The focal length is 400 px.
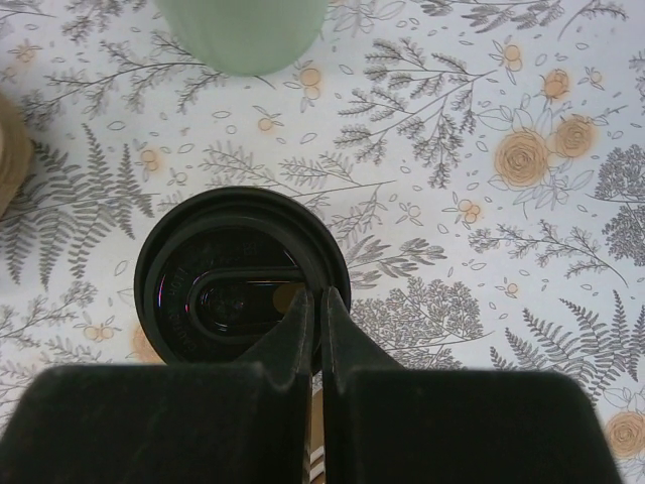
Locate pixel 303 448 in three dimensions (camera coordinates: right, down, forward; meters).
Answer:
(-0.003, 0.031, 0.060)

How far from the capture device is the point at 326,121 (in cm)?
26.2

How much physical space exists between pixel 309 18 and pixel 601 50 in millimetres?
208

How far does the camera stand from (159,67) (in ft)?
0.81

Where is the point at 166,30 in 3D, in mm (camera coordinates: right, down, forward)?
(-98, -135, 246)

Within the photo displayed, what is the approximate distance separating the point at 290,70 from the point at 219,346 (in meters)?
0.18

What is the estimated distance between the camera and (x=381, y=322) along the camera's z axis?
28.3 centimetres

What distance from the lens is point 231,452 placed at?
3.0 centimetres

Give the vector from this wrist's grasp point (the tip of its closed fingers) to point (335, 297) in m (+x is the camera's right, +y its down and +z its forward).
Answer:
(0.005, -0.002, -0.020)

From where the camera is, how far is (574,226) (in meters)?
0.29

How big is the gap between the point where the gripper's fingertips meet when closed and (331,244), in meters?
0.02

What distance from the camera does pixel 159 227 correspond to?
15.0cm

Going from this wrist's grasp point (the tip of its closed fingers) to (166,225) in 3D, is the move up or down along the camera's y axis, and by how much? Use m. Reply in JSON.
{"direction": "up", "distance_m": 0.027}

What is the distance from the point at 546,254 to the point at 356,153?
158mm

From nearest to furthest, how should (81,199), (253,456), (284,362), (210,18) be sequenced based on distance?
(253,456) < (284,362) < (210,18) < (81,199)

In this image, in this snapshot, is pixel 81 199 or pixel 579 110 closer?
pixel 81 199

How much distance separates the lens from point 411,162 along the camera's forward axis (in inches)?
10.64

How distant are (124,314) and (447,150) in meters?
0.25

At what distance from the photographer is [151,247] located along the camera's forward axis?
0.15 metres

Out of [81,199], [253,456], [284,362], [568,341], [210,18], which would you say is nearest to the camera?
[253,456]

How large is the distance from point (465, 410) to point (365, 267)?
246 mm

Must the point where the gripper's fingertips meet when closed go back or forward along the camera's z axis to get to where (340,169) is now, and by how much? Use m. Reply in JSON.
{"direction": "forward", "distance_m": 0.117}

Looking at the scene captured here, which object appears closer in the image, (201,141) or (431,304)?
(201,141)

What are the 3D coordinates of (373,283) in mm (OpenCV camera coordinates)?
(35, 26, 279)

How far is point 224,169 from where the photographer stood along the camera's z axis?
260 mm

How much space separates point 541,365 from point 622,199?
0.14 m

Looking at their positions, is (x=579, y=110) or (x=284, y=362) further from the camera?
(x=579, y=110)
